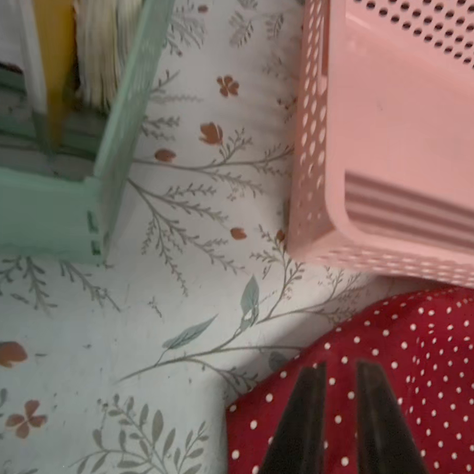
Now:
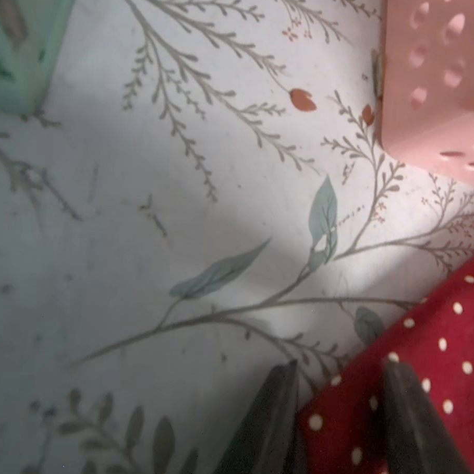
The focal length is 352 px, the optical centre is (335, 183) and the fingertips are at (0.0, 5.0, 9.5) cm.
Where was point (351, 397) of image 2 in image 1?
[255, 396]
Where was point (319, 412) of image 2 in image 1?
[236, 404]
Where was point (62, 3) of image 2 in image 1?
[115, 208]
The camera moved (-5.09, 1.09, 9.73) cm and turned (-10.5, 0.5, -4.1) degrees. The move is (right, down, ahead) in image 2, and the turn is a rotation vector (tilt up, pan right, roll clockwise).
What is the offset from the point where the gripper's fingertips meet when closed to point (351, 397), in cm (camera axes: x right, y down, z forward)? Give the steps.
Match in image 1: (255, 396)
Lens distortion: small
Corrected for the turn = (255, 396) rotated by (10.5, -0.5, 4.1) degrees = (247, 311)
Shift in x = 247 − 351 = -104 px
Pixels from centre = 247 − 335 = -88 px
Depth = (focal length × move right − pixels from centre × move ahead) ÷ shift = (352 × (-5.09) − (-88) × 9.73) ÷ (-104) = (-1791.68 − (-856.24)) ÷ (-104) = -935.44 ÷ (-104) = 9.0 cm
Right of the camera ≈ 0.4 cm
Down from the camera ≈ 5.1 cm
Offset = (right, down, depth) − fingertips = (0.4, 5.1, 9.0) − (0.0, 5.0, 9.5) = (0.4, 0.1, -0.5) cm
Would the fingertips close on that exact spot? yes
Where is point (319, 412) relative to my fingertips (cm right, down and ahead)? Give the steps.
Match in image 1: (236, 404)
Lens distortion: small, but non-square pixels can throw off triangulation
Depth by eye ≈ 8.9 cm
Right of the camera ≈ -0.4 cm
Down from the camera ≈ 5.4 cm
Offset = (right, down, depth) − fingertips = (-0.4, 5.4, 8.9) − (0.0, 5.0, 9.5) = (-0.4, 0.4, -0.6) cm
Would the fingertips close on that exact spot? yes
